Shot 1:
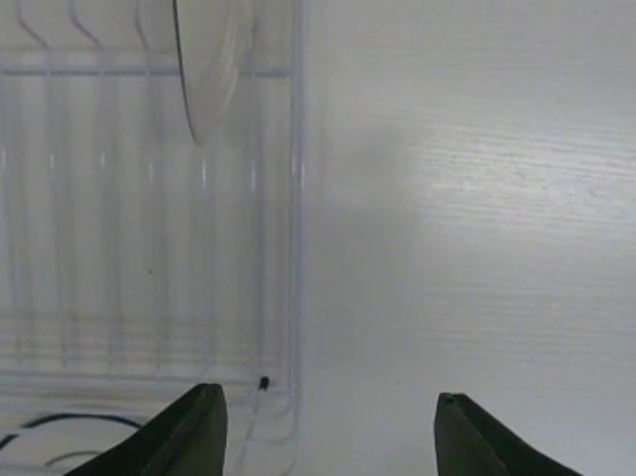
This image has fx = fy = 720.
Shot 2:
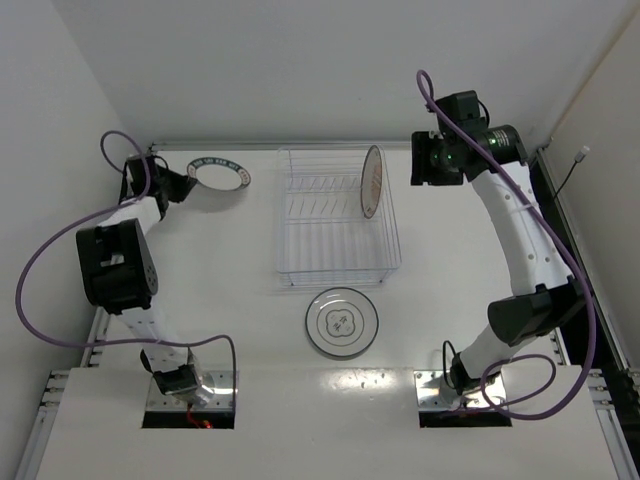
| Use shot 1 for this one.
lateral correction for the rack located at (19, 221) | left |
